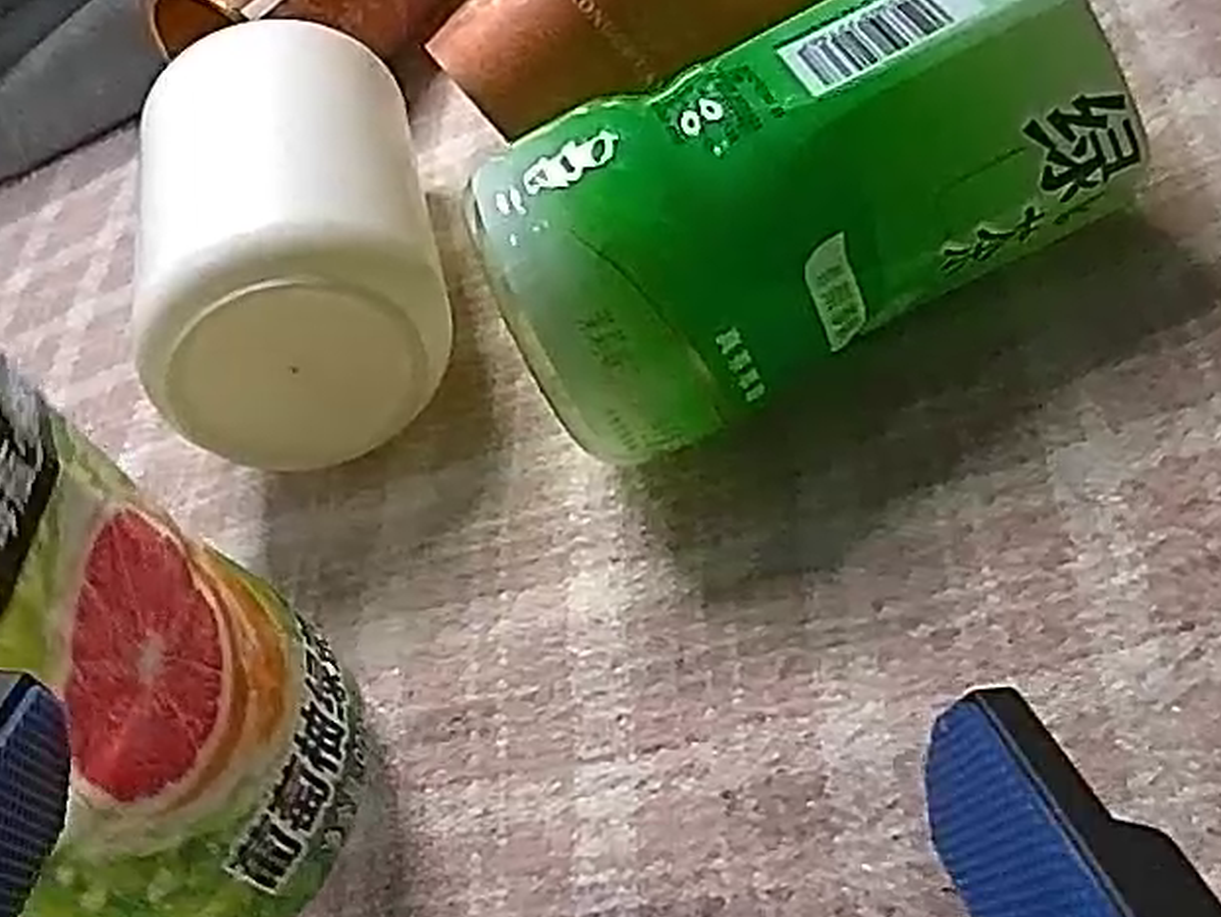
(1) If you trim the photo inward from its right edge, which gets cut off first, the grapefruit-label bottle at (212, 727) or the green bottle at (693, 240)?
Solution: The green bottle.
(2) A vertical line starts at the photo's centre and slides sideways. To reach a side edge without ever crossing the white cup at (289, 293), which way should it slide, right or left?
Solution: Right.
(3) If the arm adds an item to the left end of the row formed by the green bottle at (693, 240) and the grapefruit-label bottle at (212, 727), which one does it go next to, the green bottle at (693, 240) or the grapefruit-label bottle at (212, 727)?
Solution: The grapefruit-label bottle.
